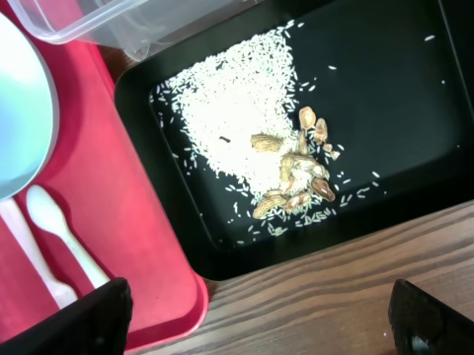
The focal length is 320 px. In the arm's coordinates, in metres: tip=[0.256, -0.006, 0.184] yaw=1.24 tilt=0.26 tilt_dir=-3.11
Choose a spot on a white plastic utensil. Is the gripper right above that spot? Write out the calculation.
White plastic utensil: at (43, 210)
Spot straight below the gripper: (281, 178)
Error right in the image ≈ -0.230 m
Error up in the image ≈ -0.039 m
Image right, in the arm's axes = (cos(yaw), sin(yaw)) = (cos(1.24), sin(1.24)) = (0.325, 0.946)
Image up, in the arm's axes = (-sin(yaw), cos(yaw)) = (-0.946, 0.325)
Move = error right × image right + error up × image up = -0.230 × (0.325, 0.946) + (-0.039) × (-0.946, 0.325) = (-0.038, -0.230) m
Target = tip + move = (0.256, -0.006) + (-0.038, -0.230) = (0.218, -0.236) m
Distance to move = √((-0.038)² + (-0.230)²) = 0.233 m
Lined up (within 0.02 m)? 0.233 ≥ 0.02, so no
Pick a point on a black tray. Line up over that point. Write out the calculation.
Black tray: at (431, 131)
Spot straight below the gripper: (281, 178)
Error right in the image ≈ 0.121 m
Error up in the image ≈ 0.039 m
Image right, in the arm's axes = (cos(yaw), sin(yaw)) = (cos(1.24), sin(1.24)) = (0.325, 0.946)
Image up, in the arm's axes = (-sin(yaw), cos(yaw)) = (-0.946, 0.325)
Move = error right × image right + error up × image up = 0.121 × (0.325, 0.946) + 0.039 × (-0.946, 0.325) = (0.002, 0.127) m
Target = tip + move = (0.256, -0.006) + (0.002, 0.127) = (0.258, 0.121) m
Distance to move = √(0.002² + 0.127²) = 0.127 m
Lined up before moving (within 0.02 m)? 0.127 ≥ 0.02, so no
